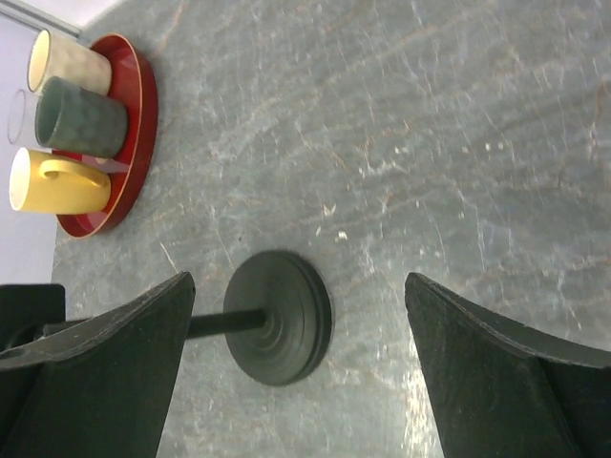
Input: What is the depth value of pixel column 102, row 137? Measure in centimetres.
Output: approximately 48.9 centimetres
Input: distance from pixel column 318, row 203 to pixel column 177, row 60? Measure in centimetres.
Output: approximately 29.9 centimetres
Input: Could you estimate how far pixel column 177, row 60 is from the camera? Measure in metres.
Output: approximately 0.462 metres
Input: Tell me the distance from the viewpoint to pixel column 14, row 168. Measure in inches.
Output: approximately 19.1 inches
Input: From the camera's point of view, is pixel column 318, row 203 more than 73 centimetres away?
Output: nope
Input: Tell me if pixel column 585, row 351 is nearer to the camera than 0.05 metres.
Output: nope
